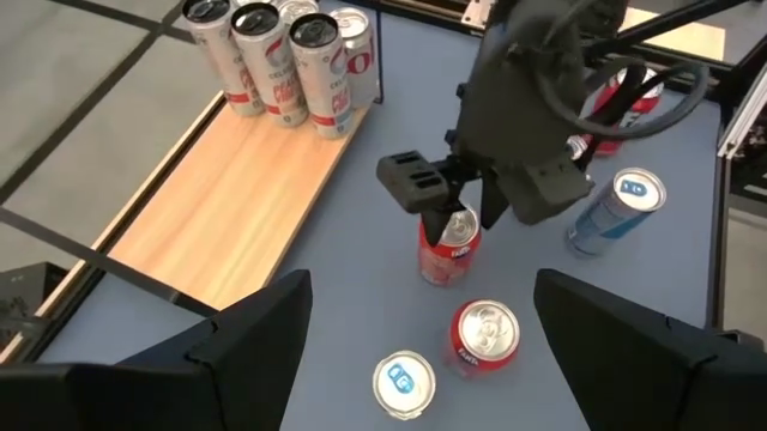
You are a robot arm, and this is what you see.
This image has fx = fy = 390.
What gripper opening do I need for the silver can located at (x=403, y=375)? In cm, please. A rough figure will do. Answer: Somewhere near 5 cm.
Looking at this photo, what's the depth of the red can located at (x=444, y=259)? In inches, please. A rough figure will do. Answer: It's roughly 16 in from the lens.
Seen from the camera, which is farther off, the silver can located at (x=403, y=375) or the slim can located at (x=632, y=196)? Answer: The slim can is further away.
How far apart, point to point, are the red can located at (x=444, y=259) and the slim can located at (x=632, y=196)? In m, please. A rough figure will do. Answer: roughly 0.21 m
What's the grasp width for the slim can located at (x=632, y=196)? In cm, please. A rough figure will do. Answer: Around 5 cm, I'd say.
